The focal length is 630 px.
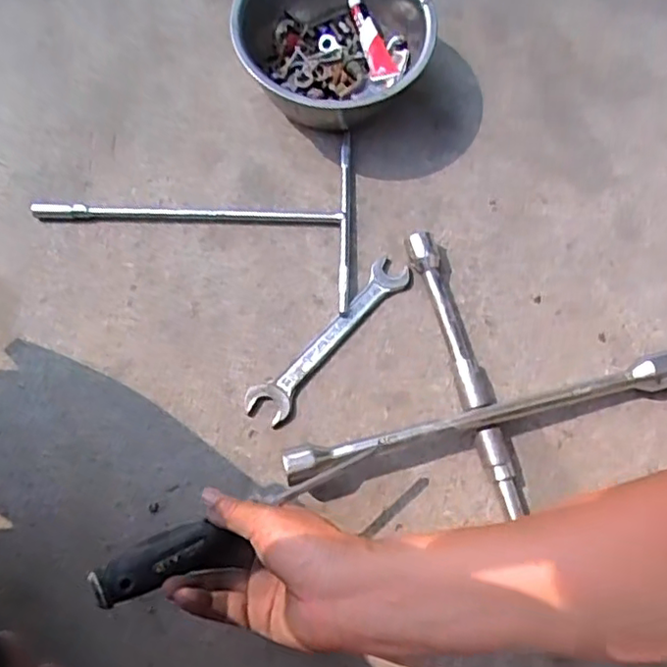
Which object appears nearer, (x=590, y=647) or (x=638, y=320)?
(x=590, y=647)

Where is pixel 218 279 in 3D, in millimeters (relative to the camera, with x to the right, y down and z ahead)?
(-103, -49, 564)

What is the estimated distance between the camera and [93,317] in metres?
0.550

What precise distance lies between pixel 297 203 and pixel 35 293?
0.245m

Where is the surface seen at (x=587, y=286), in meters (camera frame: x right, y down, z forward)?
(0.232, -0.043, 0.579)

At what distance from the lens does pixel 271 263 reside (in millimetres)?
569

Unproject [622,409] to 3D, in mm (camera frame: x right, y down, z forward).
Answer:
(248, 65, 542)

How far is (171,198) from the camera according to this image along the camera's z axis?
58.0cm

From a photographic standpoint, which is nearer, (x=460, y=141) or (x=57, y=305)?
(x=57, y=305)

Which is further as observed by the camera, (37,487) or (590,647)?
(37,487)

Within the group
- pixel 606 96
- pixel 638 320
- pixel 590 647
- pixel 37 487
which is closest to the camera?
pixel 590 647

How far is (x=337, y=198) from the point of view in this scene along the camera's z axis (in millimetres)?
592

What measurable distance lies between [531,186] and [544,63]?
13.3cm

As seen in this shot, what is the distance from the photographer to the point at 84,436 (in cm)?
51.7

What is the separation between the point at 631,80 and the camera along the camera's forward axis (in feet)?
2.109

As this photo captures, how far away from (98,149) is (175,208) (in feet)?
0.322

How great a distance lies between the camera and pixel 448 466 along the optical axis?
527mm

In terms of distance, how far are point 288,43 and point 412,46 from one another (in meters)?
0.116

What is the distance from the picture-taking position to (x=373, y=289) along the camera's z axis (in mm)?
563

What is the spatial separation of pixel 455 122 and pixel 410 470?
0.342m

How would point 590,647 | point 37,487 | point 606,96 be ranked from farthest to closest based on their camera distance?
1. point 606,96
2. point 37,487
3. point 590,647

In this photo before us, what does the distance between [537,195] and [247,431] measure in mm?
345

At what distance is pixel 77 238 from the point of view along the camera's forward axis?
569 millimetres
